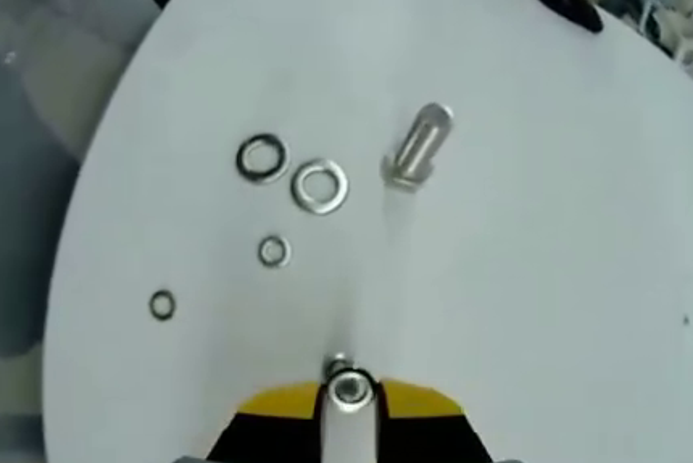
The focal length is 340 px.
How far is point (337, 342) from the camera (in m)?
0.190
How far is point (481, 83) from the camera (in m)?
0.248
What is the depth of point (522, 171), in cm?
22.9
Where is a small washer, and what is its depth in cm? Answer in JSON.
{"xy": [315, 168], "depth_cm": 21.5}
